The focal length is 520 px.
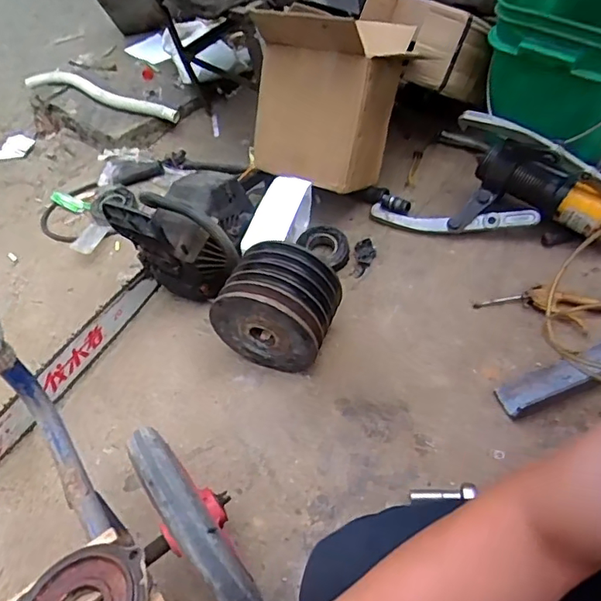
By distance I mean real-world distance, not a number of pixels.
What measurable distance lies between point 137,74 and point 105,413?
99.4 cm

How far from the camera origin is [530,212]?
88.9 cm

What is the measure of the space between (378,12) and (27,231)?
0.95 metres

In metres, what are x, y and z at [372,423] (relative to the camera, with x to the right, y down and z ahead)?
(0.119, 0.205, 0.861)

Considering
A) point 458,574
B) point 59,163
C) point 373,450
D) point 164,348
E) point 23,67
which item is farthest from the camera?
point 23,67

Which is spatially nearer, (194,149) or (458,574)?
(458,574)

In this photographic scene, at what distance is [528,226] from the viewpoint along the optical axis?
903 millimetres

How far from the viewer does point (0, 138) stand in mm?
1526

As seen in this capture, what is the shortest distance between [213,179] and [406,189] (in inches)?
15.49

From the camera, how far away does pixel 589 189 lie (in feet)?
2.58

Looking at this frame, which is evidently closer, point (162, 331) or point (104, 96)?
point (162, 331)

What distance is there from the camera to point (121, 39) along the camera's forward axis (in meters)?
1.58

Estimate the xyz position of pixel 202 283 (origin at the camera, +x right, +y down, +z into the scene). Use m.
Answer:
(-0.195, -0.035, 1.030)

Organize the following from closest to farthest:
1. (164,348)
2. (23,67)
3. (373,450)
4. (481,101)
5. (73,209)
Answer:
(373,450) → (481,101) → (164,348) → (73,209) → (23,67)

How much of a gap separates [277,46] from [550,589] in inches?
35.83

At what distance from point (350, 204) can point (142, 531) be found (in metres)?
0.75

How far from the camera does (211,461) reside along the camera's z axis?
876 mm

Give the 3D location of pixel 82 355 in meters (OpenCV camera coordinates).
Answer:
(-0.419, 0.106, 0.992)

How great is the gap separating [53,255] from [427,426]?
947 mm

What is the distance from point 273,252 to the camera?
883 mm

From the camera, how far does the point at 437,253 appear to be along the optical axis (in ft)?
3.25

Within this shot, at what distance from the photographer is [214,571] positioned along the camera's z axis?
0.55m

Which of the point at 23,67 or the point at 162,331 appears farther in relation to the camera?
the point at 23,67
